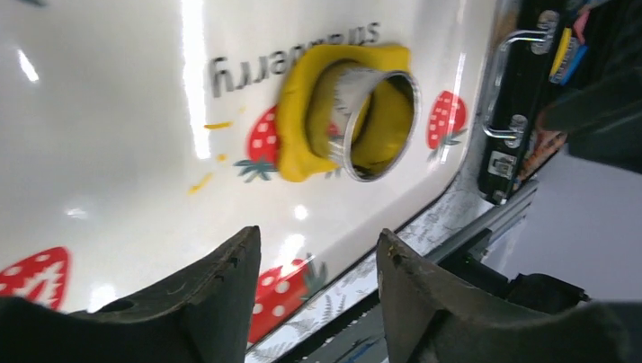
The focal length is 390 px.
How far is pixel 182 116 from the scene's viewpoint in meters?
0.16

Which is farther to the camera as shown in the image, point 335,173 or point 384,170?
point 335,173

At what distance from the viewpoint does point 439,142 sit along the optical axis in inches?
13.19

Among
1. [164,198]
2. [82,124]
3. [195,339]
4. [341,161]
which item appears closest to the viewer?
[195,339]

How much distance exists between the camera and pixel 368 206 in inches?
11.58

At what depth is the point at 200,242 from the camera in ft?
0.62

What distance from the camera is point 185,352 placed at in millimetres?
67

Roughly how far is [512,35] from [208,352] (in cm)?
36.6

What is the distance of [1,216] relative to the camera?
126 millimetres

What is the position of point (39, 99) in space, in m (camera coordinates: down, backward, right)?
(-0.026, -0.121, -0.089)

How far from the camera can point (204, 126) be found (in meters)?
0.17

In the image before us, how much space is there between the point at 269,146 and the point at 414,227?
0.23 meters

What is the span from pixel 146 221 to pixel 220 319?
93 mm

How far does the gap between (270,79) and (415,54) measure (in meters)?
0.12

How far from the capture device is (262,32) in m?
0.17

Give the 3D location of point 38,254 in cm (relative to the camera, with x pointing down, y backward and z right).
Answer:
(2.7, -13.8, -10.2)

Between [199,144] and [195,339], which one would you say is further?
[199,144]

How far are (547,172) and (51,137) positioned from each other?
2.509 ft

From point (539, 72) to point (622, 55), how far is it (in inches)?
9.04

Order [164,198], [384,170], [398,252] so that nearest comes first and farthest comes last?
[398,252]
[164,198]
[384,170]

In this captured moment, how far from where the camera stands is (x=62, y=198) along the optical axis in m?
0.14

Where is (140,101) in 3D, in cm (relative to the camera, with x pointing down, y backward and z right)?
(-3.0, -14.3, -6.7)

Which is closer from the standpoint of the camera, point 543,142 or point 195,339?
point 195,339
